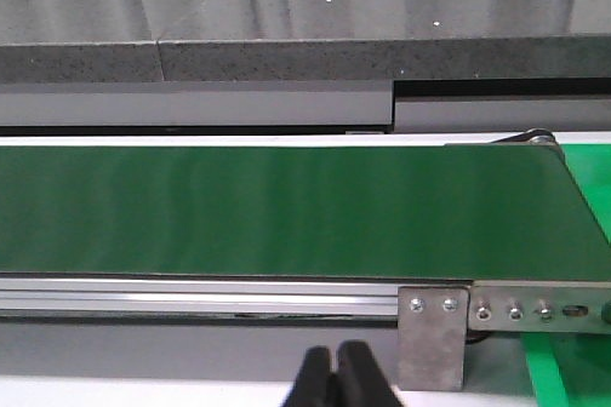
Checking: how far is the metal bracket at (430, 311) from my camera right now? Roughly 0.294 metres.
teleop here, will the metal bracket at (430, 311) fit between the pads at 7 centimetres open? yes
